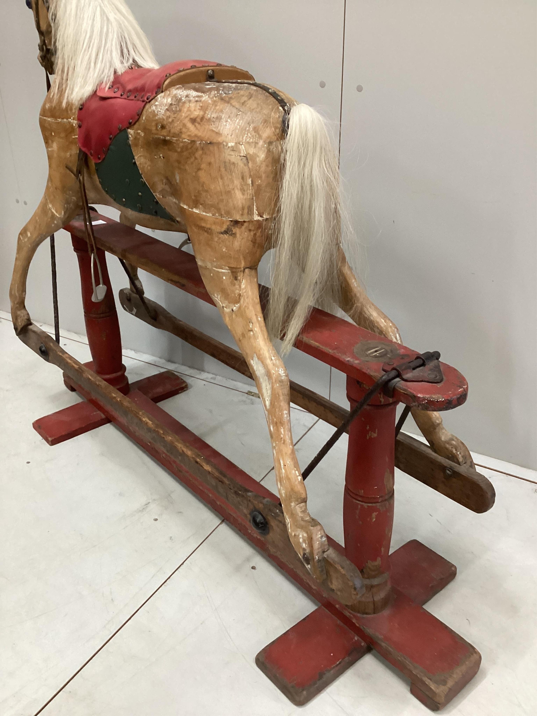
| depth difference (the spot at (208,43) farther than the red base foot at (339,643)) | 51 centimeters |
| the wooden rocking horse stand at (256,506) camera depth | 167 centimeters |
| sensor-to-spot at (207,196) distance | 159 centimeters |
